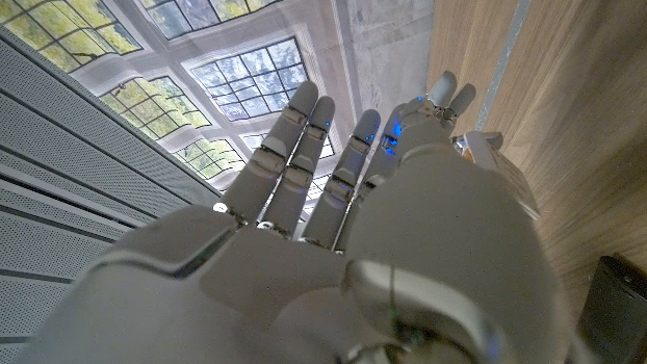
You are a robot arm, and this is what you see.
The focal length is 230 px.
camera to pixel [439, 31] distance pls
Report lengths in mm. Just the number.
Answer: 495
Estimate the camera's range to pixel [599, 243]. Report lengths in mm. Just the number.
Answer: 221
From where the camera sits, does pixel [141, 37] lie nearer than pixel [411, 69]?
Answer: yep
